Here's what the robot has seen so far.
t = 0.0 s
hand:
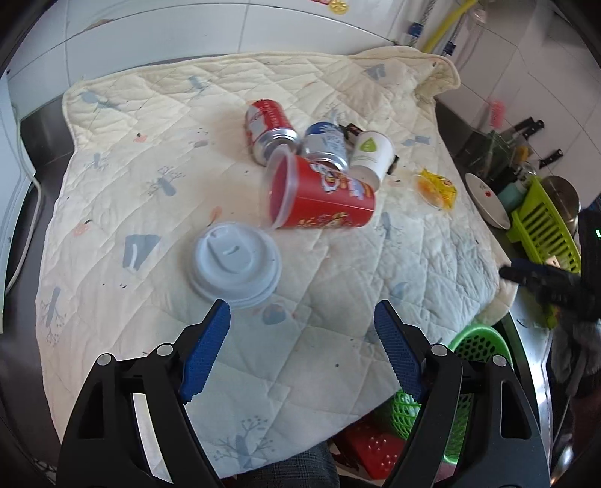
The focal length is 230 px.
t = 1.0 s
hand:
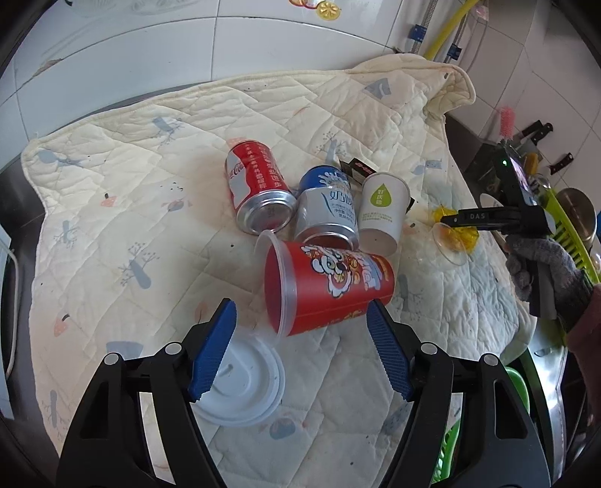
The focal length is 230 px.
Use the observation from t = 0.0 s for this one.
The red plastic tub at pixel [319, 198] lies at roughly 8.4 inches from the camera.
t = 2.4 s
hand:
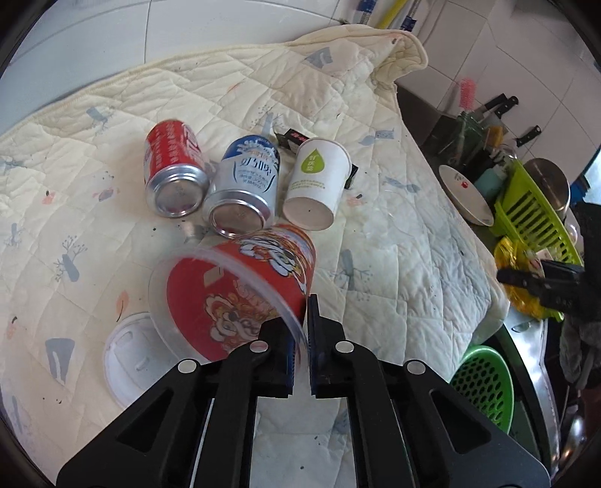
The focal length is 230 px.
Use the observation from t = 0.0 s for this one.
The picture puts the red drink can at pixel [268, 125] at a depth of 10.4 inches.
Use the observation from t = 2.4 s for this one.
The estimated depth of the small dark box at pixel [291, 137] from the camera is 11.4 inches.
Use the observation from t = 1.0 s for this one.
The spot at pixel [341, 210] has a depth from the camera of 8.7 inches.
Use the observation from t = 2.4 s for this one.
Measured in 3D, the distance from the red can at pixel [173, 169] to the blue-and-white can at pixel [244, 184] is 2.6 inches.
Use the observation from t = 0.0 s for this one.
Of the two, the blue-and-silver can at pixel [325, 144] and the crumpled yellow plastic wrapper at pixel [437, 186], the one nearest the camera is the blue-and-silver can.
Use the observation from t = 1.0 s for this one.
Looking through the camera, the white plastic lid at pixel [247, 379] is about 6.1 inches away.
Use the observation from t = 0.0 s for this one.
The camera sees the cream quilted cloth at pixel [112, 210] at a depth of 8.3 inches.
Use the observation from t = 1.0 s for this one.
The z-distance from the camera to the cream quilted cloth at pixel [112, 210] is 9.0 inches.
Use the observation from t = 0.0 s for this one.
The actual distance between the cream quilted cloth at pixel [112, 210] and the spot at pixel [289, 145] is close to 9.4 inches.
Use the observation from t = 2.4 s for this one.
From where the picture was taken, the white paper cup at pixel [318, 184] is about 8.4 inches away.
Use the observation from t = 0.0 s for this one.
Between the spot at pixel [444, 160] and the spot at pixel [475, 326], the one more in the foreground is the spot at pixel [475, 326].
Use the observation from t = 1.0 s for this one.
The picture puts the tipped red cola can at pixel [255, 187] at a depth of 8.4 inches.
